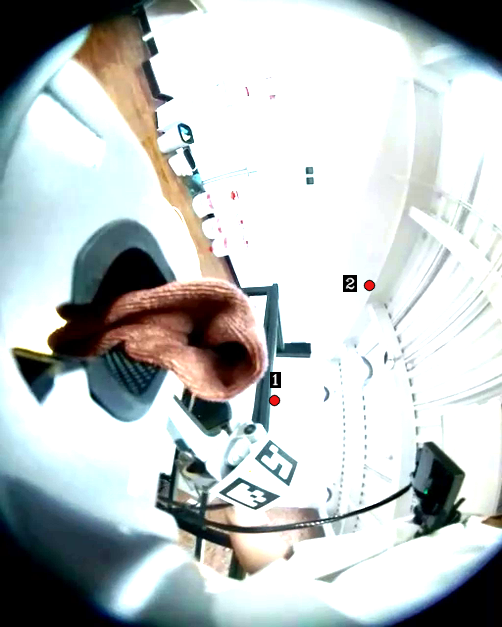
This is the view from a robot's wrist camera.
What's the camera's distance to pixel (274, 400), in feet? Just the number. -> 11.3
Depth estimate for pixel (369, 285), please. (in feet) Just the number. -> 6.5
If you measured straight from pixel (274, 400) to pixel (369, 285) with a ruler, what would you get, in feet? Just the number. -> 10.7
